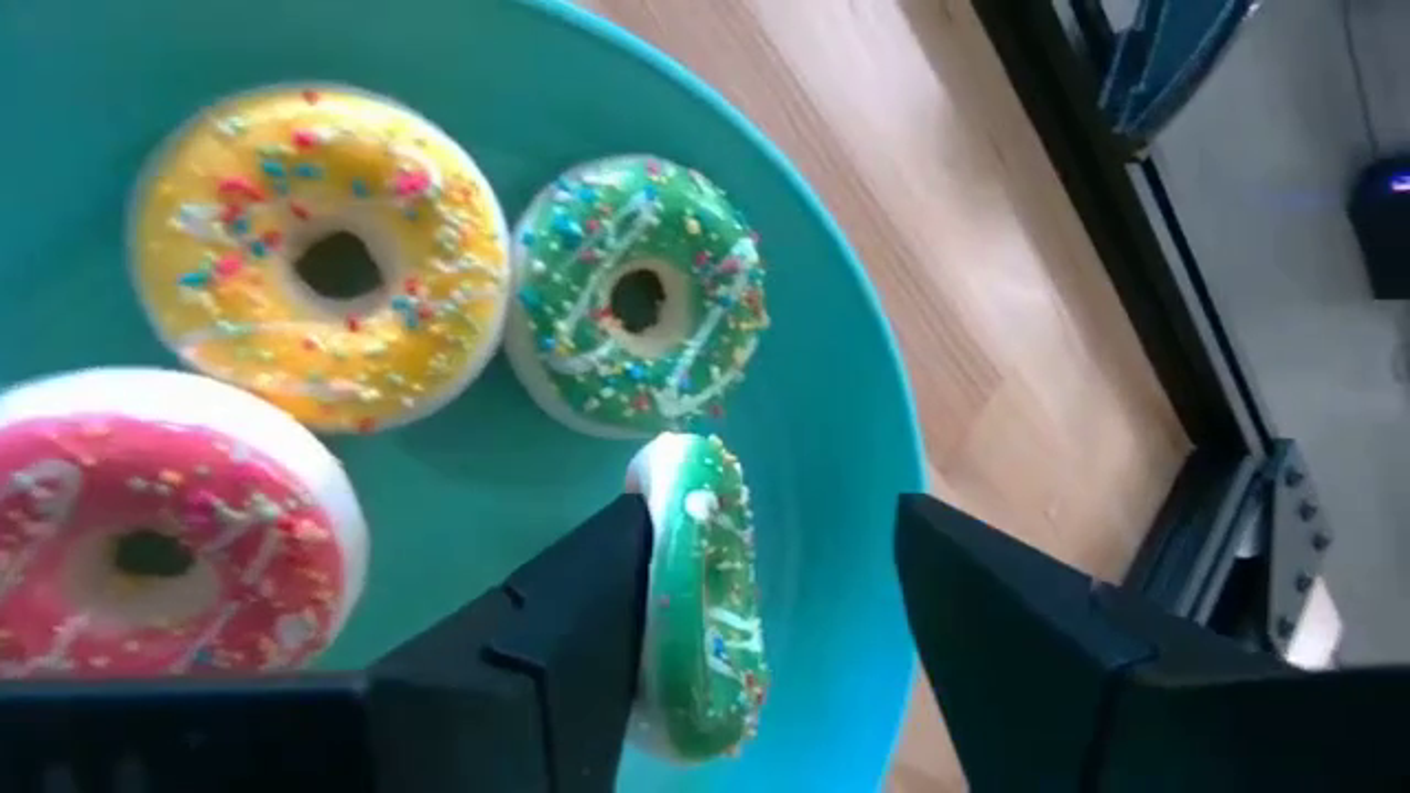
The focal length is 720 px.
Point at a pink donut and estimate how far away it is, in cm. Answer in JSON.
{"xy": [155, 562], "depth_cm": 8.3}
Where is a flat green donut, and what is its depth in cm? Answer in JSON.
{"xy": [640, 298], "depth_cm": 12.7}
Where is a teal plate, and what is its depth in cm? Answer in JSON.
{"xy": [89, 89], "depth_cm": 8.3}
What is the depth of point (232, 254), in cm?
9.0
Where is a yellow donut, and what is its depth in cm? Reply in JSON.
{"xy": [320, 252], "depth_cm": 10.1}
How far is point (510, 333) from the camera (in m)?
0.113
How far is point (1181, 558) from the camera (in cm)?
24.7
